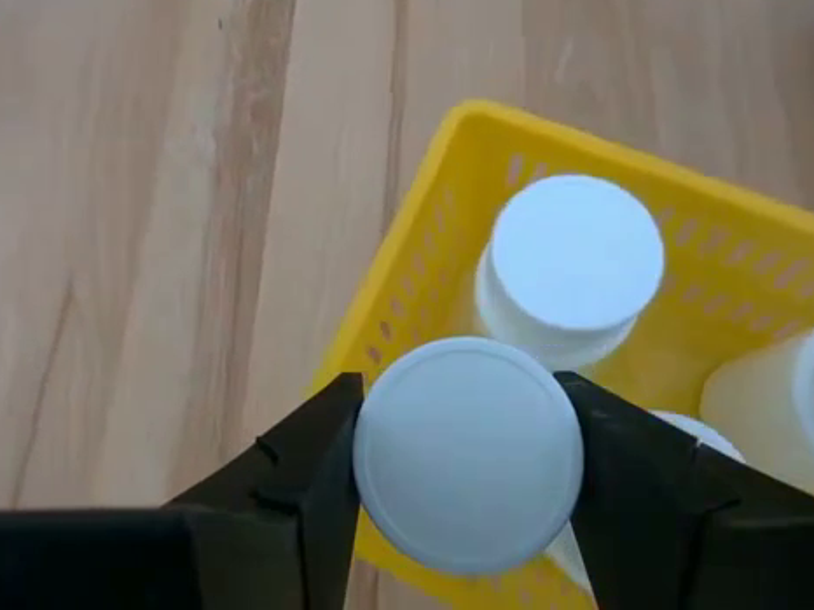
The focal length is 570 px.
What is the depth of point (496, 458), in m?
0.09
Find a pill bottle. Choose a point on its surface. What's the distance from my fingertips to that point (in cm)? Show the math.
Where the fingertips would meet: pixel (454, 394), depth: about 10.9 cm
Pill bottle: pixel (467, 453), depth: about 9.2 cm
Ahead = object depth - fingertip depth = 9.2 - 10.9 = -1.7 cm
Right of the fingertips: about 0.1 cm
Down from the fingertips: about 0.7 cm
Total distance = sqrt(ahead^2 + right^2 + down^2) = sqrt((-1.7)^2 + 0.1^2 + 0.7^2) = 1.8 cm
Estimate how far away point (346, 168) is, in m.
0.21
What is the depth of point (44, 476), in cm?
18.3
